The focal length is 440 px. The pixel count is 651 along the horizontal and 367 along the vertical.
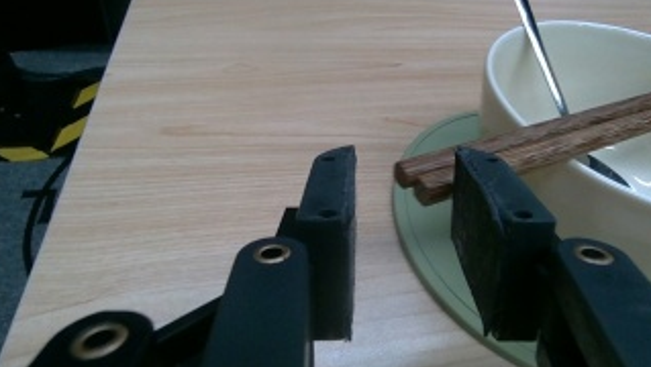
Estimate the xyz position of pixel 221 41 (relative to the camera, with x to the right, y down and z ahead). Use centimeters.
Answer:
(-6.7, -9.2, 28.8)

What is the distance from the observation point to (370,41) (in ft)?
0.996

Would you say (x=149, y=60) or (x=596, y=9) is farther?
(x=596, y=9)

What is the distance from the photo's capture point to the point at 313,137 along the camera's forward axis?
22.9 centimetres

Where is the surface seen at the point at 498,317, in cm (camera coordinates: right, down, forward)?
(3.0, 2.3, 7.6)

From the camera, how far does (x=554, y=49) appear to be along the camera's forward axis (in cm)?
19.4

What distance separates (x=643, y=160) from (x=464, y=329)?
0.126 meters

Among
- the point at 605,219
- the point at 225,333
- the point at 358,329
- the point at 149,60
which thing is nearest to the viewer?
the point at 225,333

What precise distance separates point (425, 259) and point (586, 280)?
0.117 metres

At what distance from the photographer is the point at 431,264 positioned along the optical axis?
6.87 inches

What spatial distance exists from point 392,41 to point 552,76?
0.477 ft

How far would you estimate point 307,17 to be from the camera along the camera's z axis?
1.054 ft

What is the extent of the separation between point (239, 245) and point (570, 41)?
173mm

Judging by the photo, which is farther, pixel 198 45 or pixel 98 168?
pixel 198 45

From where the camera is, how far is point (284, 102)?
24.7 centimetres

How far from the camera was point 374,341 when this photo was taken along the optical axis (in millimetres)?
157

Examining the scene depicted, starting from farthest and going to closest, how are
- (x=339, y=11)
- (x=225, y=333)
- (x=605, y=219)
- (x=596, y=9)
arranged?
(x=596, y=9) → (x=339, y=11) → (x=605, y=219) → (x=225, y=333)

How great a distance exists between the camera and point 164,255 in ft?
0.578

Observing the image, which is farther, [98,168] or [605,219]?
[98,168]

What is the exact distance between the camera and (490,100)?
0.150 metres

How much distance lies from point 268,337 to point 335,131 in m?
0.185

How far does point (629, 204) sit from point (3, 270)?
1.027 m

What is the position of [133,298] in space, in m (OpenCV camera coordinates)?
(-0.067, 0.040, 0.164)
